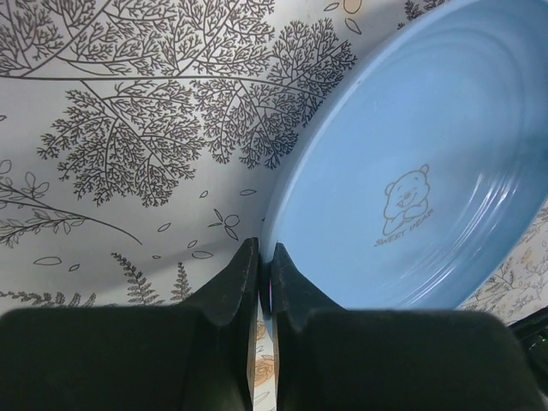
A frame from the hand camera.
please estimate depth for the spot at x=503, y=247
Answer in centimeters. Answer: 22.0 cm
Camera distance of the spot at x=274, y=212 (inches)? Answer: 5.1 in
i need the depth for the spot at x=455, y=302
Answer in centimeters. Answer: 22.6 cm
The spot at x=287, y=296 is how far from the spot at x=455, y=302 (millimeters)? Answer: 191 mm
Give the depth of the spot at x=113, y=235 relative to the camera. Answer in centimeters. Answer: 13.1 cm
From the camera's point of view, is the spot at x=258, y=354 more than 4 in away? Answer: yes
